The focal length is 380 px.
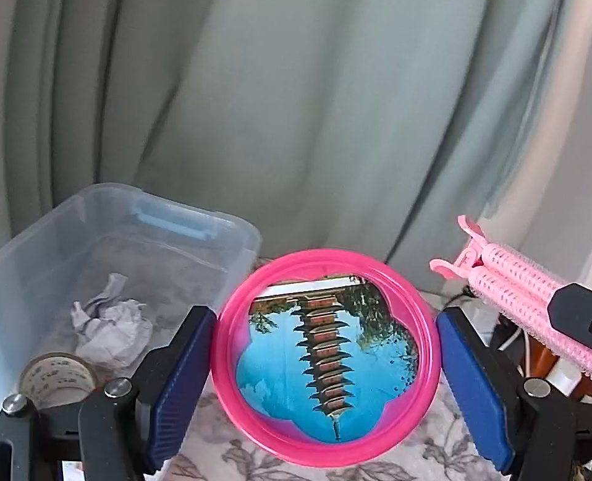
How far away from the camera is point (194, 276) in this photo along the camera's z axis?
42.3 cm

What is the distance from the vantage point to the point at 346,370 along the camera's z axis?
4.31 inches

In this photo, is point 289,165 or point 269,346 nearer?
point 269,346

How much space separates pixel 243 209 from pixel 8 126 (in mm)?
348

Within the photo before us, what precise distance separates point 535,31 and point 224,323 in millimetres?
491

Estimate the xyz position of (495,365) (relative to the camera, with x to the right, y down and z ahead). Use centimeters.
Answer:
(4.9, 3.2, 8.2)

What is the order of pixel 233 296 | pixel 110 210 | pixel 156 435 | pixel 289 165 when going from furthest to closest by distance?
1. pixel 289 165
2. pixel 110 210
3. pixel 233 296
4. pixel 156 435

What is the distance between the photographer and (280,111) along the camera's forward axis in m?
0.464

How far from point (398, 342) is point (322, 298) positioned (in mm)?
28

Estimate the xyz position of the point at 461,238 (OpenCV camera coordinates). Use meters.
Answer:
(0.271, 0.000, 0.585)

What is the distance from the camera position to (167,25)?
1.349 feet

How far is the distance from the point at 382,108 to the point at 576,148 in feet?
1.004

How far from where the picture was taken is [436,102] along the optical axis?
428 mm

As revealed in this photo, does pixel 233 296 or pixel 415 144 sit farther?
pixel 415 144

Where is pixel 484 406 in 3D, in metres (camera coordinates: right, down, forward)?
(0.043, 0.040, 0.075)

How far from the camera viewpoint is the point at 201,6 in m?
0.398

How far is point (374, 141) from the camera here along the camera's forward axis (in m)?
0.475

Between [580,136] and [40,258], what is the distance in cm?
69.6

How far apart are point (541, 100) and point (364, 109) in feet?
0.793

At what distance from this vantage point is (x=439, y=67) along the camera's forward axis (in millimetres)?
403

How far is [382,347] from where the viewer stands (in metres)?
0.112

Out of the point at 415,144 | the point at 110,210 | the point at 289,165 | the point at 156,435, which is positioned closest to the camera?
the point at 156,435

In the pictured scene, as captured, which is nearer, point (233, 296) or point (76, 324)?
point (233, 296)
